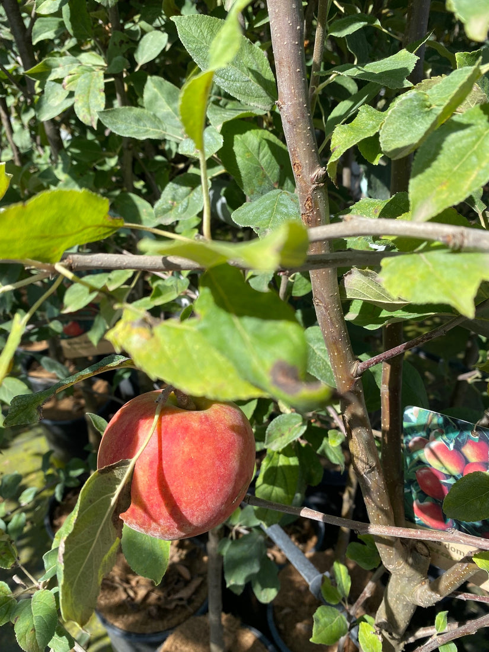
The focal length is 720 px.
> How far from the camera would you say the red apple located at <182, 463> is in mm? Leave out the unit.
330
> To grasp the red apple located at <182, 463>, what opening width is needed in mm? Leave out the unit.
71
